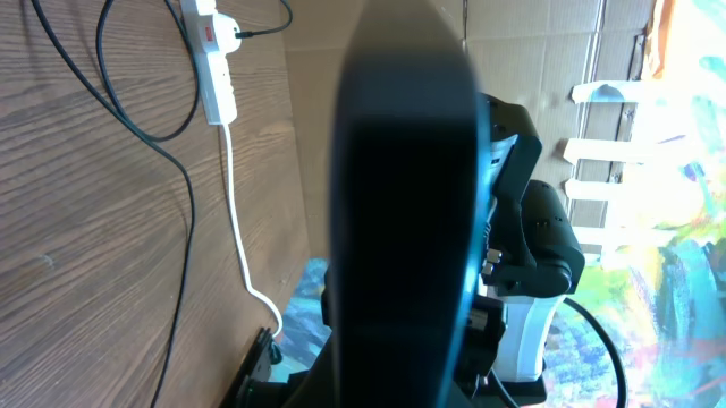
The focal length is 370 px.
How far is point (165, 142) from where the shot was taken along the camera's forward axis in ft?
1.488

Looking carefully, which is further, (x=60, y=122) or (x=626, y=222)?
(x=626, y=222)

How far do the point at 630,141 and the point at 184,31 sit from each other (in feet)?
3.412

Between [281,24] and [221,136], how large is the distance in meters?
0.455

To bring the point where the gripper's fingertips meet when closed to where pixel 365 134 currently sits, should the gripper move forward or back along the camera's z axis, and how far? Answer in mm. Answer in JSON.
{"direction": "back", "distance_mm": 50}

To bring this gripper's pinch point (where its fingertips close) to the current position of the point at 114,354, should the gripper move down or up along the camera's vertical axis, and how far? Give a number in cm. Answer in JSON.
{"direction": "down", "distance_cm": 11.7}

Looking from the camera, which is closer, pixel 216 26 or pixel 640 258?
pixel 216 26

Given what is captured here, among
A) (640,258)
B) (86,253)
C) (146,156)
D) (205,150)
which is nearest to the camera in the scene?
(86,253)

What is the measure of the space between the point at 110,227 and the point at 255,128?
0.405 metres

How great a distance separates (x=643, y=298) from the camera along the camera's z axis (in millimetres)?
1119

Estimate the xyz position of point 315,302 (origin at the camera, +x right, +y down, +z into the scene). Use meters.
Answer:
(-0.156, 0.315, 1.195)

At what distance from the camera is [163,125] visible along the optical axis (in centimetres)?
45.4

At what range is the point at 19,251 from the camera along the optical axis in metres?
0.280

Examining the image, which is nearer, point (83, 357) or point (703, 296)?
point (83, 357)

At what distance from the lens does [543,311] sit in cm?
32.1

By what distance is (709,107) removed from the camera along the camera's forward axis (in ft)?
2.964

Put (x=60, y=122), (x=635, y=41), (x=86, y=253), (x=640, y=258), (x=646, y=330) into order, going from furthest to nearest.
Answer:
(x=646, y=330) > (x=640, y=258) > (x=635, y=41) > (x=86, y=253) > (x=60, y=122)

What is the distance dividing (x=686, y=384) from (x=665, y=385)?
6.6cm

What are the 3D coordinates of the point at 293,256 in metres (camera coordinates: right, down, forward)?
(-0.183, 0.134, 0.953)

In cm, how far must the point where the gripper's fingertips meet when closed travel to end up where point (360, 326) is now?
4.6

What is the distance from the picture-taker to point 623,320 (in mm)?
1149

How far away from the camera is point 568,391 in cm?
126.1

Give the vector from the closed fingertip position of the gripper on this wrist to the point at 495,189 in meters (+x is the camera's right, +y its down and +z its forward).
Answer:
(0.086, -0.043, 0.144)

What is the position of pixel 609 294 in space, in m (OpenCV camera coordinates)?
(0.753, 0.274, 1.120)

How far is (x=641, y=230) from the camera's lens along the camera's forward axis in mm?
1038

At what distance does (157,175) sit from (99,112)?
0.325 feet

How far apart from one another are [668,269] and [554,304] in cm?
106.6
